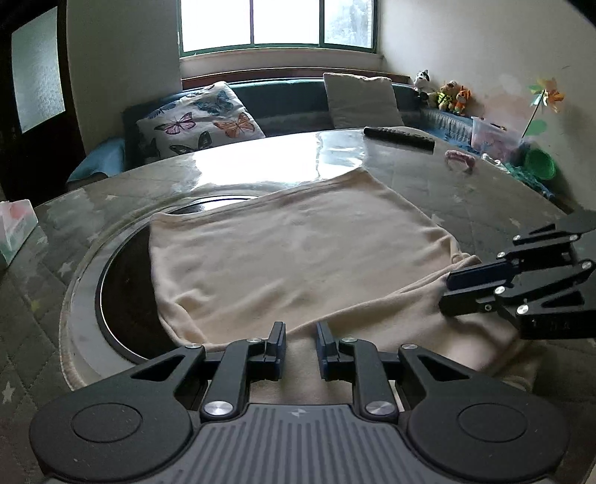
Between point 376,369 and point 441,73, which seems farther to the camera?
point 441,73

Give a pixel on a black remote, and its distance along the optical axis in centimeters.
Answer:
[398, 135], 54.8 centimeters

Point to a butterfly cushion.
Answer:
[200, 119]

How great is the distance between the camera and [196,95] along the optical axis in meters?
1.330

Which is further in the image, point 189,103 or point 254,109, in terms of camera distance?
point 254,109

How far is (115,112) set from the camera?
4.338ft

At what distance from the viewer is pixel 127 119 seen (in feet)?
4.268

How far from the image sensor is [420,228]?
27.3 cm

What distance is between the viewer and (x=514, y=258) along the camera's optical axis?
162mm

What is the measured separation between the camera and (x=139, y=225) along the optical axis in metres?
0.301

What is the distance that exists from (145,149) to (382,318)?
1569 mm

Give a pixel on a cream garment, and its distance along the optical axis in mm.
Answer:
(298, 253), 252 mm

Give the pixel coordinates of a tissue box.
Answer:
[14, 227]

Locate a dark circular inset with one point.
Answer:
(122, 298)

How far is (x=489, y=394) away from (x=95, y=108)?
2.112 m

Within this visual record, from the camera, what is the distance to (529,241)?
6.42 inches

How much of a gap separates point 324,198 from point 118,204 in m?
0.302

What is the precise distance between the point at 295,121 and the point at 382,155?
1.501 meters

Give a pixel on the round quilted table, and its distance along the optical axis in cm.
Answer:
(484,208), 33.0 cm

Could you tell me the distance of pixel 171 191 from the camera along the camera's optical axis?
1.184ft

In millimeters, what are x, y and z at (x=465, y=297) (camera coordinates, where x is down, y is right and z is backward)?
(24, 111, -162)

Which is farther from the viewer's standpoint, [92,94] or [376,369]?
[92,94]

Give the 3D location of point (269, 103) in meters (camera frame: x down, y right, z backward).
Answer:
(-1.057, -0.210, -1.627)
